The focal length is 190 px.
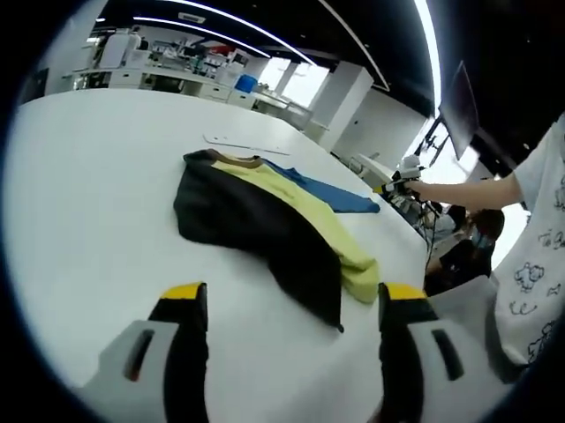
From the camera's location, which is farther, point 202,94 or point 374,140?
point 374,140

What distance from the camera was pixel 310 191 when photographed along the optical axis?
0.44m

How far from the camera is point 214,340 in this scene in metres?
0.12

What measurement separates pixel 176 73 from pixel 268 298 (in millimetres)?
2689

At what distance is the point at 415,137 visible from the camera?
384.0cm

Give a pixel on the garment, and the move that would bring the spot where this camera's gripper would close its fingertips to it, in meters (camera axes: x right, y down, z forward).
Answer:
(265,217), offset (-0.026, -0.038, 0.081)

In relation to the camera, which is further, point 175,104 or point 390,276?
point 175,104

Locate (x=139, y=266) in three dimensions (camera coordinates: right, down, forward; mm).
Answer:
(-147, 59, 129)

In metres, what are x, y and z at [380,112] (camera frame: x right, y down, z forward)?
(2.502, -2.646, 4.328)

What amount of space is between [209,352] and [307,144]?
93.7 cm

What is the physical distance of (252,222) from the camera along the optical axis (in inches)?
7.90

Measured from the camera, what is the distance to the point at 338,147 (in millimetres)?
5203

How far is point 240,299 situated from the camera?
166mm

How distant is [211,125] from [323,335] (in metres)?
0.59

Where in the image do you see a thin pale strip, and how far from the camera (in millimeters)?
(245, 144), 505 millimeters

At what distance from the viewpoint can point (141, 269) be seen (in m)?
0.13

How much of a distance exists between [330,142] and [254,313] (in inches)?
188.59

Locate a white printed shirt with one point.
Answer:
[535, 264]

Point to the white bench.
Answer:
(80, 195)

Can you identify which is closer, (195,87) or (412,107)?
(195,87)

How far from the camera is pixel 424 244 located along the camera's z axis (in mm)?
642
